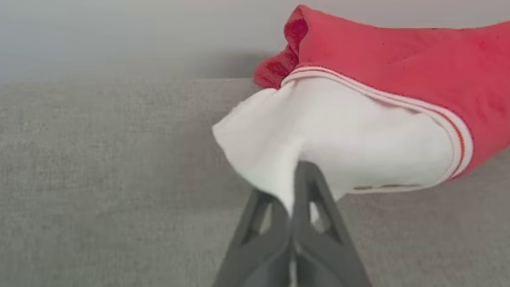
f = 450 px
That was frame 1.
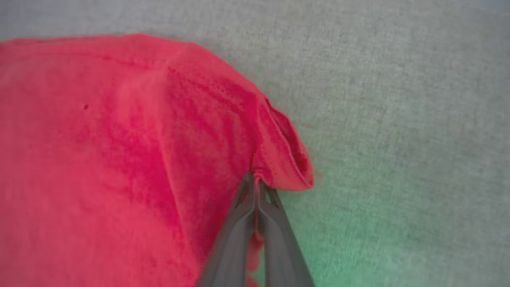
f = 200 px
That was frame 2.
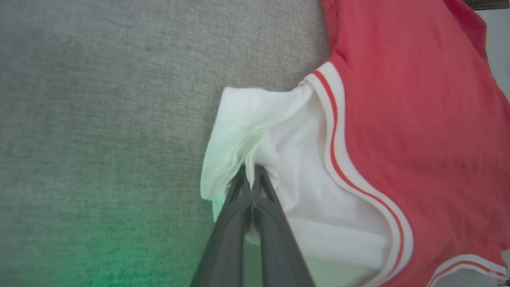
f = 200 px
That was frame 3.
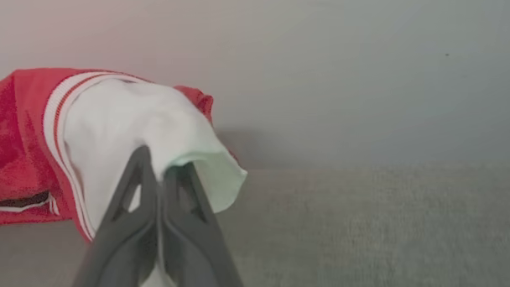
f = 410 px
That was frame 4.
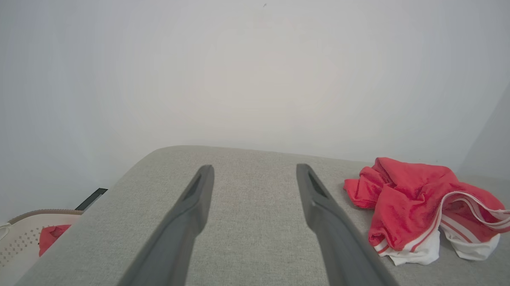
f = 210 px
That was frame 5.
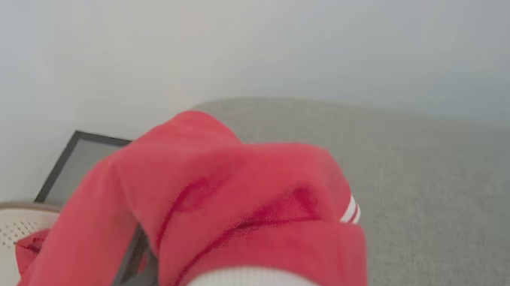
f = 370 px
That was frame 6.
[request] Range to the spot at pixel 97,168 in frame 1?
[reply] Around 9.2 inches.
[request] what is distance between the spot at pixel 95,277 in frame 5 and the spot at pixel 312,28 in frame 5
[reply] About 26.3 inches apart.
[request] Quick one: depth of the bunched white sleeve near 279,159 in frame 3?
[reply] The camera is 4.1 inches from the bunched white sleeve near 279,159 in frame 3.
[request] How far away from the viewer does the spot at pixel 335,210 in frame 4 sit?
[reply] It's about 8.4 inches away.
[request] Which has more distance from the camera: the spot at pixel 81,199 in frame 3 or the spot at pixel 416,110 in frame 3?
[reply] The spot at pixel 416,110 in frame 3 is deeper.
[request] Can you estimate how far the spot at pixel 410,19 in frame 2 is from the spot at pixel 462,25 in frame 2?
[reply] Around 0.9 inches, point to point.
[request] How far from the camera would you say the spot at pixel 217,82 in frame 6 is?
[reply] I'd say 24.6 inches.
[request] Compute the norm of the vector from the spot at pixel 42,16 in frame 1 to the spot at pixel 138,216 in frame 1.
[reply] Around 10.7 inches.
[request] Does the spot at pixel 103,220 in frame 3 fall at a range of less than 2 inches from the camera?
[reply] no
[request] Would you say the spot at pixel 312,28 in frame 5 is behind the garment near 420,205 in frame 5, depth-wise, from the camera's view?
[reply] yes
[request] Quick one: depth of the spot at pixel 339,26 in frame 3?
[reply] I'd say 4.9 inches.
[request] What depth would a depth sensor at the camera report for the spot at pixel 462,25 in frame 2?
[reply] I'd estimate 3.2 inches.
